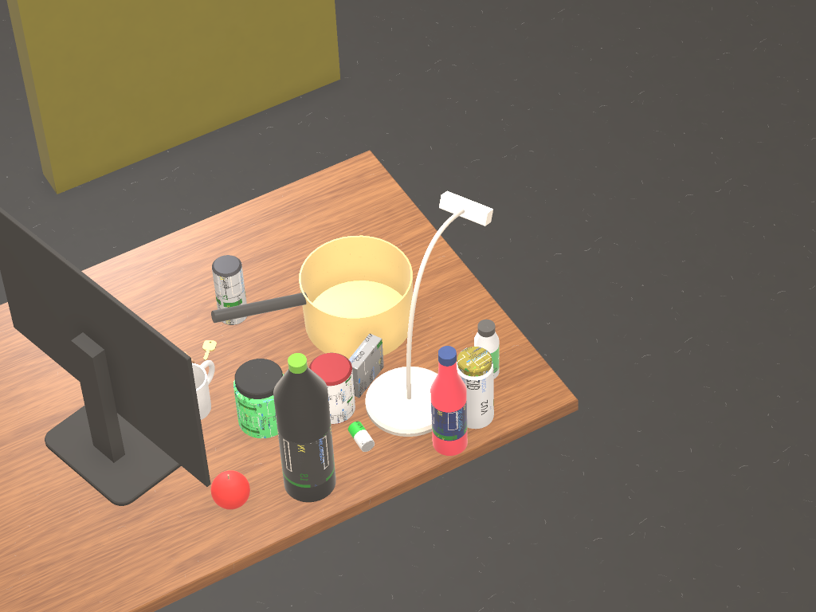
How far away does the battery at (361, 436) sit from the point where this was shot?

~3.90 metres.

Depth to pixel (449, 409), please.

~3.81 metres.

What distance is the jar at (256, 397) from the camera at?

~3.86 metres.

